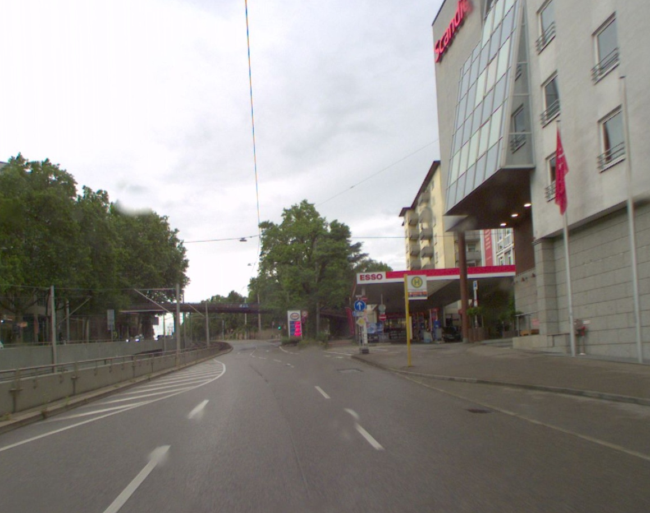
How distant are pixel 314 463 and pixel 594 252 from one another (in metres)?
16.5

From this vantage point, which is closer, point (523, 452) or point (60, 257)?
point (523, 452)

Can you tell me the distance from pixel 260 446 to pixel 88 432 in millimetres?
3196

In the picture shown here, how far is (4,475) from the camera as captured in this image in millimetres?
5567

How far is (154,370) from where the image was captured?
76.8 ft

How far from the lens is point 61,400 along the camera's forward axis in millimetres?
11935

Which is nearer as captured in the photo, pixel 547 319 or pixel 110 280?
pixel 547 319

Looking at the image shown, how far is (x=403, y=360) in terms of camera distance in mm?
22270

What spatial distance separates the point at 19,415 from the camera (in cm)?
930

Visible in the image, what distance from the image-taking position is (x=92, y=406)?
11.7m

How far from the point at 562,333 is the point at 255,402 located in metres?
13.3

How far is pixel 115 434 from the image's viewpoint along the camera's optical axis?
8.08 metres

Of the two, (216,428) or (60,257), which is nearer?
(216,428)

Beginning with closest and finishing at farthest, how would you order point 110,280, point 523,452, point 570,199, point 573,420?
point 523,452
point 573,420
point 570,199
point 110,280

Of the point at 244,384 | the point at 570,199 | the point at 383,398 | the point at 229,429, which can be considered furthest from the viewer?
the point at 570,199

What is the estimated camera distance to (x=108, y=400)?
12.9 metres

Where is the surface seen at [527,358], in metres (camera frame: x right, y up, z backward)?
(6.51, -3.40, -18.46)

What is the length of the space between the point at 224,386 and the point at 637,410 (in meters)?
10.6

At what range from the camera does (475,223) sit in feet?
106

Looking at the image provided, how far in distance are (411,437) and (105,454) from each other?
437cm

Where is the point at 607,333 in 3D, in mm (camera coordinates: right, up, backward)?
(9168, -2649, -19012)

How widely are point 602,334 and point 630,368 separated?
537 cm

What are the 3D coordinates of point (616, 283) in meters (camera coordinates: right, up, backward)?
(9.16, -0.98, -18.66)
